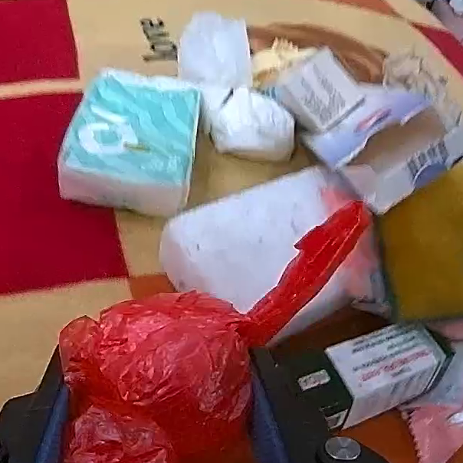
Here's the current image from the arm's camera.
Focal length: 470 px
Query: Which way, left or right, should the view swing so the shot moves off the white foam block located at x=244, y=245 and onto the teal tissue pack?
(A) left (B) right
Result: A
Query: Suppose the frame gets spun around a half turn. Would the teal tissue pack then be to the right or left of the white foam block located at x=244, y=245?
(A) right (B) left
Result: A
